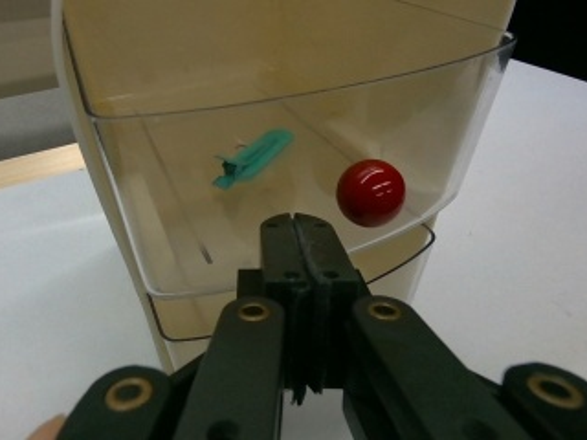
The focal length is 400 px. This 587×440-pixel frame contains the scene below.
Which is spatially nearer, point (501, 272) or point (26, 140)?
point (501, 272)

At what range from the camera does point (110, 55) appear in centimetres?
20.6

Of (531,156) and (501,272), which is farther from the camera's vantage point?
(531,156)

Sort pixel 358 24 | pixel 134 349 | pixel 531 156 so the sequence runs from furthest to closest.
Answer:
pixel 531 156, pixel 134 349, pixel 358 24

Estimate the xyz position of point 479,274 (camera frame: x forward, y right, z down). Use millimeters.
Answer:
(272, 122, 36)

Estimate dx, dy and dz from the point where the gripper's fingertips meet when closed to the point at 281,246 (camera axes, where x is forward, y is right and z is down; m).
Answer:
(-0.016, -0.003, -0.001)

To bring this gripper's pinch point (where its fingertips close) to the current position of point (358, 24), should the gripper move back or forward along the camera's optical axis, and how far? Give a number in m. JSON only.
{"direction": "forward", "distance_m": 0.066}

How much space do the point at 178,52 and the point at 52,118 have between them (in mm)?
1897

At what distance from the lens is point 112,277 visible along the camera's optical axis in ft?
0.841

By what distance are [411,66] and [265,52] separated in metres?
0.114

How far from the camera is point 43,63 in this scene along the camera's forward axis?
1.220 m

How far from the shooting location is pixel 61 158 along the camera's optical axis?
0.401m

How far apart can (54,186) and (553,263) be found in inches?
15.50

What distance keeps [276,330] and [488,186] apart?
0.332 m

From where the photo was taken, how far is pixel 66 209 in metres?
0.309

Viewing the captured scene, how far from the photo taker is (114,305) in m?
0.239

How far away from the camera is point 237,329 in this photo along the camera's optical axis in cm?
6.7

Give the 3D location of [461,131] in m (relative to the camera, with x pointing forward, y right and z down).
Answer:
(0.150, 0.061, -0.032)

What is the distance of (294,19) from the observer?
22.3 cm

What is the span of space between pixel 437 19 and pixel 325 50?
0.246ft

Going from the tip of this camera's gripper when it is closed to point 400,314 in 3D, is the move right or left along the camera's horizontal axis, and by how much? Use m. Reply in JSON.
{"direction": "right", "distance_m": 0.019}

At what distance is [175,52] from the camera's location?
0.220 metres

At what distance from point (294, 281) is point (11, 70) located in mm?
1488

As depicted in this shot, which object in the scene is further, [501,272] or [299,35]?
[501,272]

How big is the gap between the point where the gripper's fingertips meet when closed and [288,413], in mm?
119

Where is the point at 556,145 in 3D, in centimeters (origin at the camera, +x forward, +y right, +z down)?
(40.7, 25.4, -7.2)

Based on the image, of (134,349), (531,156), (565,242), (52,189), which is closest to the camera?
(134,349)
